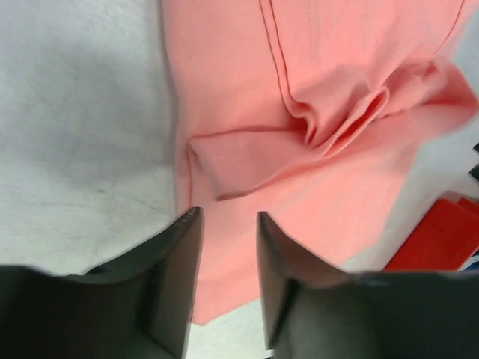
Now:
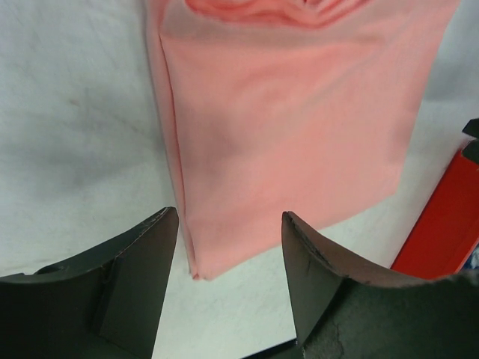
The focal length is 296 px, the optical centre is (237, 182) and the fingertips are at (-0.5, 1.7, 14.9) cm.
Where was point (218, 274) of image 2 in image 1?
[211, 320]
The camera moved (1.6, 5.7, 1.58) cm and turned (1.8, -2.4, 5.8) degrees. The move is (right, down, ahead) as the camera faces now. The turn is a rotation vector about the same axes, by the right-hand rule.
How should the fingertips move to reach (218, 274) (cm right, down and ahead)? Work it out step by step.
Match in image 1: (211, 320)
Lens distortion: small
With the camera's turn undone = (211, 320) rotated by (-1.8, 2.4, -5.8) degrees = (238, 333)
Shift in y = 333 - 274 = 59 px
Pixels from centre = 333 - 182 = 151 px
Depth = (focal length · move down - pixels from centre · move ahead) / shift = (296 · 5.7 - 151 · 1.58) / 59 = (1687.2 - 238.58) / 59 = 1448.62 / 59 = 24.6 cm
Right of the camera = (x - centre x) · depth / focal length = (218 - 237) · 24.6 / 296 = -1.6 cm
Down from the camera = (y - centre y) · depth / focal length = (274 - 182) · 24.6 / 296 = 7.6 cm
Offset = (right, down, depth) - fingertips = (-1.6, 7.6, 24.6) - (-0.5, 1.7, 14.9) = (-1.1, 5.9, 9.7) cm
Is that point where the fingertips would close? no
